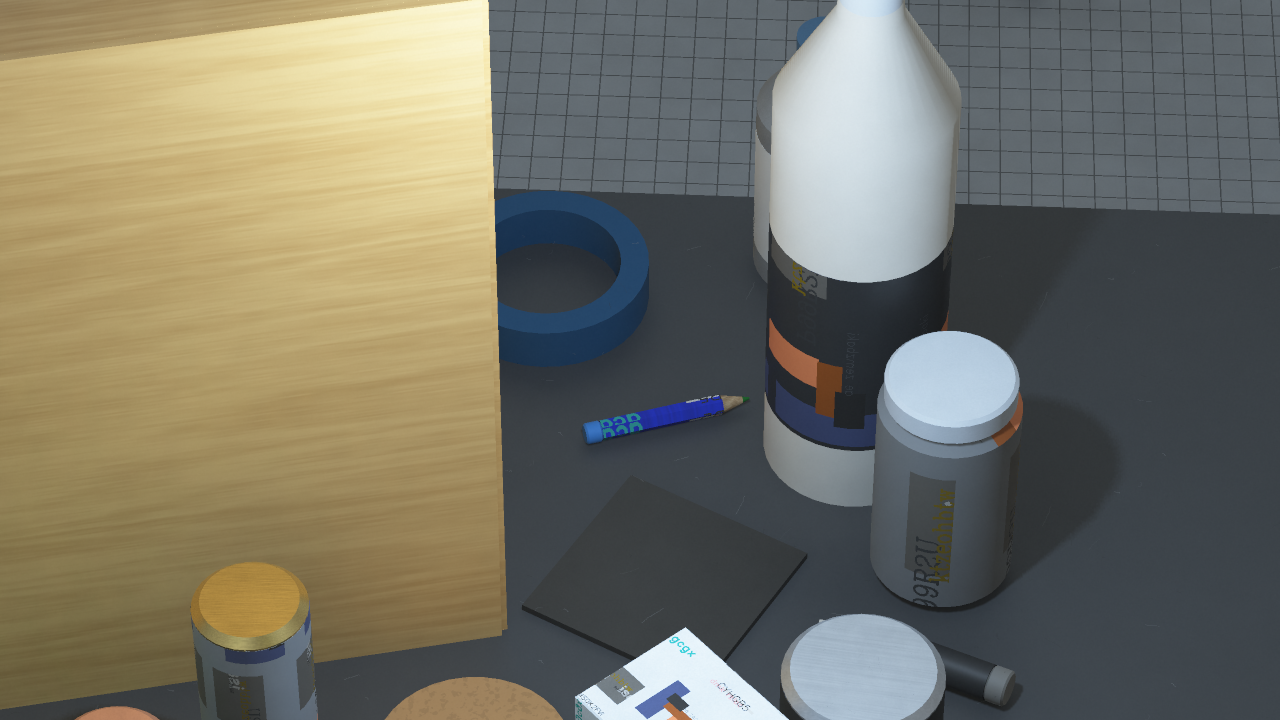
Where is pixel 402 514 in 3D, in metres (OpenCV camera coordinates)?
(-0.110, 0.072, 2.220)

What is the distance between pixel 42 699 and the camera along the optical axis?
226.2cm

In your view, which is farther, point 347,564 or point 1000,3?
point 1000,3

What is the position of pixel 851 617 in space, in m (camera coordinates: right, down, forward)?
(0.096, 0.116, 2.156)

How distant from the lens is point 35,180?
2029 mm

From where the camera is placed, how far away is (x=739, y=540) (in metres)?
2.332

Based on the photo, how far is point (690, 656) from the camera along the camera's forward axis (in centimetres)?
206.0

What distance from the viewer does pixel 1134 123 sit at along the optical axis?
3908 mm

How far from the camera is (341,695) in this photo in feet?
7.440

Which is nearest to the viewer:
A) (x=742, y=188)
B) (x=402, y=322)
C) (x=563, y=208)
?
(x=402, y=322)

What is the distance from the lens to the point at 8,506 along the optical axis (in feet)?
7.105

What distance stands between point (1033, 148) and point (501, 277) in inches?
58.25

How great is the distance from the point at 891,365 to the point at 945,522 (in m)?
0.081

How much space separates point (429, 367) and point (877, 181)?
0.225 m

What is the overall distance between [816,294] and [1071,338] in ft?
0.740

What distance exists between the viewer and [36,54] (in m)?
1.981

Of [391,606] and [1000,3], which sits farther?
[1000,3]
